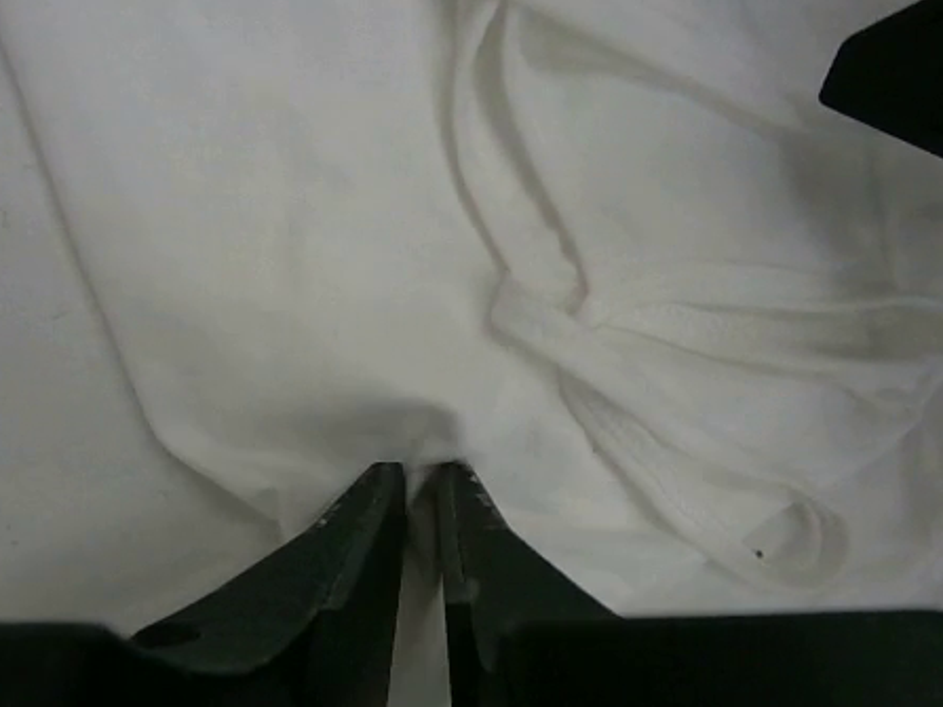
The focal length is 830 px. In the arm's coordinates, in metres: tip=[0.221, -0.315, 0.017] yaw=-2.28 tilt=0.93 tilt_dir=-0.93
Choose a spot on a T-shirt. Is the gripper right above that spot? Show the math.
T-shirt: pixel (311, 188)
Spot straight below the gripper: (410, 481)
Error right in the picture ≈ -0.019 m
Error up in the picture ≈ 0.054 m
Picture right, in the arm's axes = (cos(yaw), sin(yaw)) = (cos(-2.28), sin(-2.28)) = (-0.651, -0.759)
Picture up, in the arm's axes = (-sin(yaw), cos(yaw)) = (0.759, -0.651)
Move = error right * picture right + error up * picture up = -0.019 * (-0.651, -0.759) + 0.054 * (0.759, -0.651) = (0.053, -0.021) m
Goal = tip + move = (0.221, -0.315) + (0.053, -0.021) = (0.274, -0.336) m
Distance to move = sqrt(0.053^2 + (-0.021)^2) = 0.057 m
Lined up (within 0.02 m)? 0.057 >= 0.02, so no
